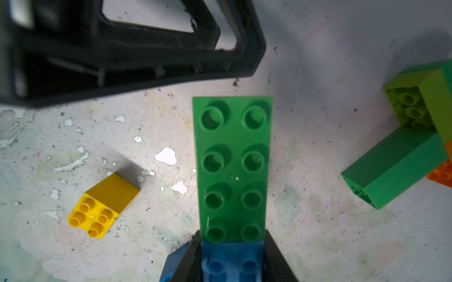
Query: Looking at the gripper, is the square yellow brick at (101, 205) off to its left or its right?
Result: Left
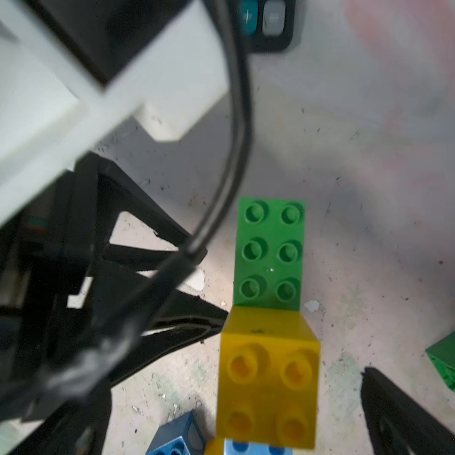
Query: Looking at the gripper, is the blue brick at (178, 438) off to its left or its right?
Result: Left
